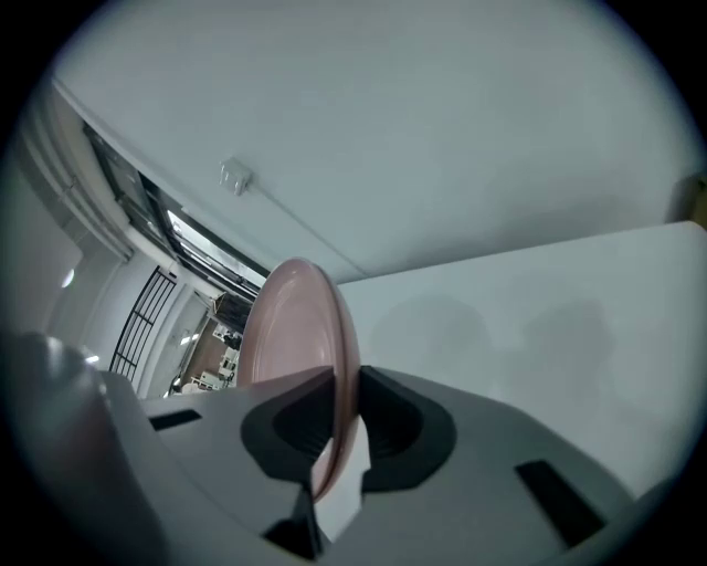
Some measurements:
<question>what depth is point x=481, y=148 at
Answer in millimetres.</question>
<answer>181 mm</answer>
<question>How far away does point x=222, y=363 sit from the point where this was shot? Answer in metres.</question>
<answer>3.568 m</answer>
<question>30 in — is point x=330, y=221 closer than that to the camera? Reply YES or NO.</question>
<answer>YES</answer>
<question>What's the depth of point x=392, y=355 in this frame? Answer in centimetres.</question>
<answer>31.1 cm</answer>
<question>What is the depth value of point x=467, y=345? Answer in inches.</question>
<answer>8.6 in</answer>
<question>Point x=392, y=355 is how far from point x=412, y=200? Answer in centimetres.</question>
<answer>31.2 cm</answer>
